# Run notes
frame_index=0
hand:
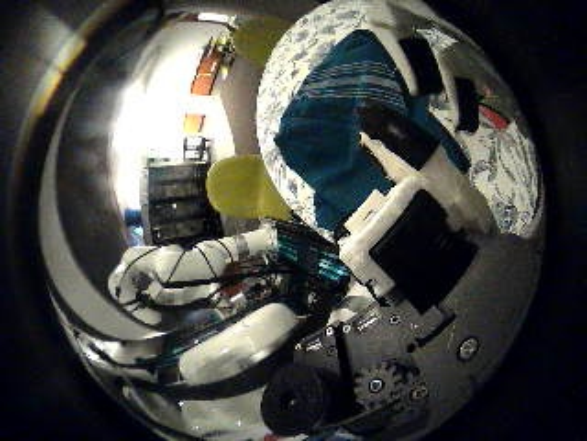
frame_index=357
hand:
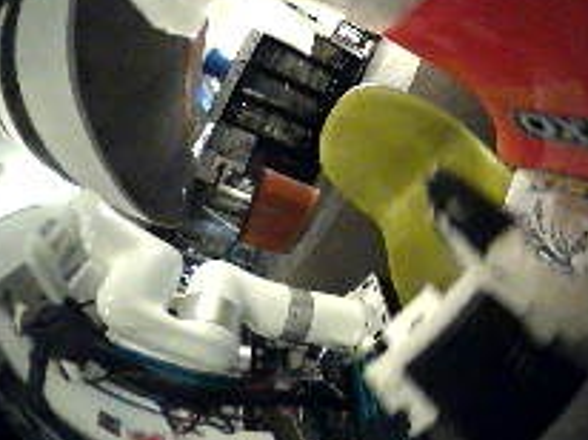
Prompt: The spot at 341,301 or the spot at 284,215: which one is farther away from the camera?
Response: spot at 284,215

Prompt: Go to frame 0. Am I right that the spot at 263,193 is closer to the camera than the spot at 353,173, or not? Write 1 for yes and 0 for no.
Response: 0

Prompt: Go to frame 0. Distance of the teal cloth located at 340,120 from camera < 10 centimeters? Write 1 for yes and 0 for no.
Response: 0

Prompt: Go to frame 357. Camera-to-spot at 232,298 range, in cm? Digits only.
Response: 31.6

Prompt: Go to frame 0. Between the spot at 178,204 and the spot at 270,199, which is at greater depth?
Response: spot at 178,204

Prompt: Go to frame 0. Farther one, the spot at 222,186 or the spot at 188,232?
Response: spot at 188,232

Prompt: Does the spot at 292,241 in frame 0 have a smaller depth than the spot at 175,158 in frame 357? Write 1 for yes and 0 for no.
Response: 1

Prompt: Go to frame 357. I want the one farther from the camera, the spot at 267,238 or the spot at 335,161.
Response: spot at 267,238

